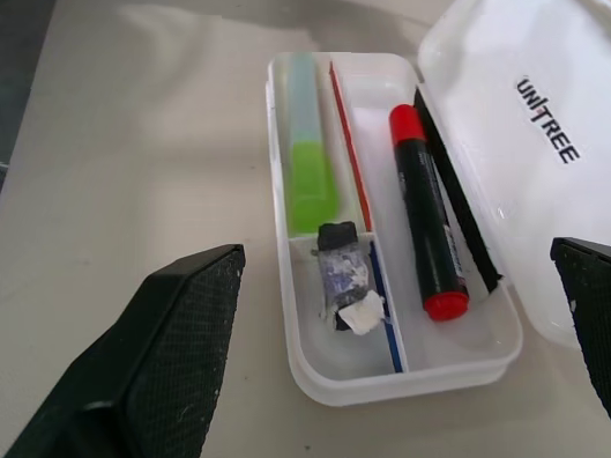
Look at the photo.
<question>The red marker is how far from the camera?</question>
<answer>Maybe 19.5 centimeters.</answer>
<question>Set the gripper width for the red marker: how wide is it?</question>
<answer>I'd say 1.6 centimeters.</answer>
